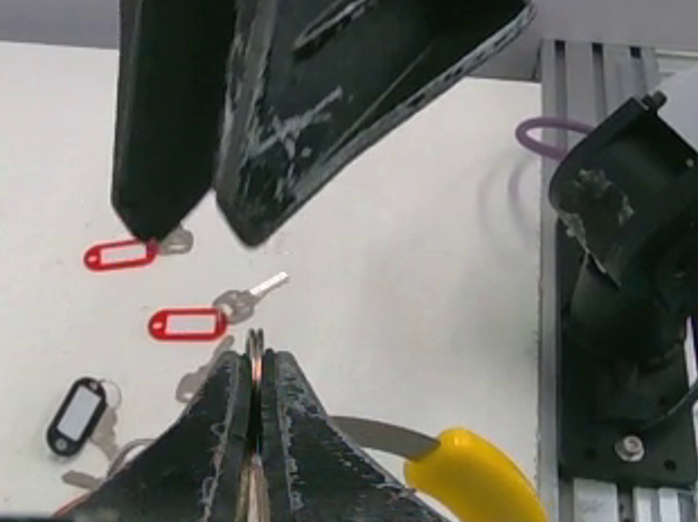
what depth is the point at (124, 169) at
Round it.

0.18 m

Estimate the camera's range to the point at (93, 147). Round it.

0.65 m

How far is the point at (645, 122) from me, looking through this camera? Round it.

0.43 m

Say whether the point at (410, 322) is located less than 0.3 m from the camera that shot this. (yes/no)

no

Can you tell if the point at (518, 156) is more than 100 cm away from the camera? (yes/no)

no

